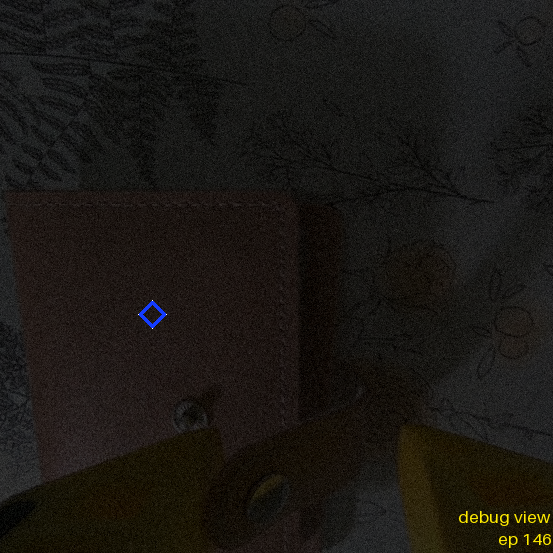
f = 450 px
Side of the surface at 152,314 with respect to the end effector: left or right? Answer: Left
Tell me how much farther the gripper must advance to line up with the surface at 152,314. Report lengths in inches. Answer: 0.8 in
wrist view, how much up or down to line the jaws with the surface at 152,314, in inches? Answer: 0.8 in up
